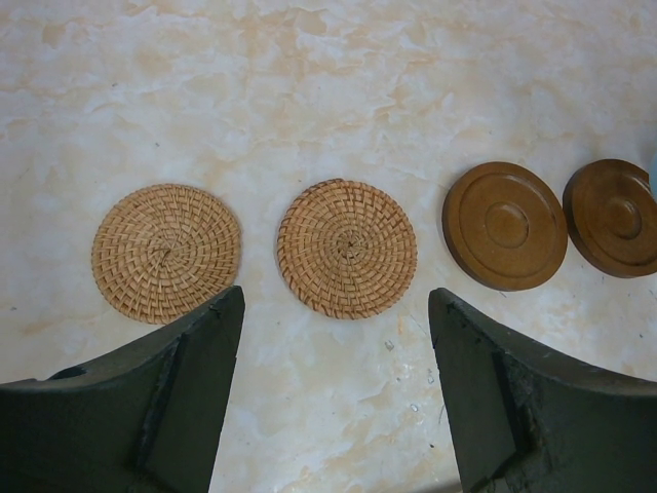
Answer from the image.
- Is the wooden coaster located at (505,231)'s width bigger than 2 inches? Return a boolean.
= true
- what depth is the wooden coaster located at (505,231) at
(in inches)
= 13.0
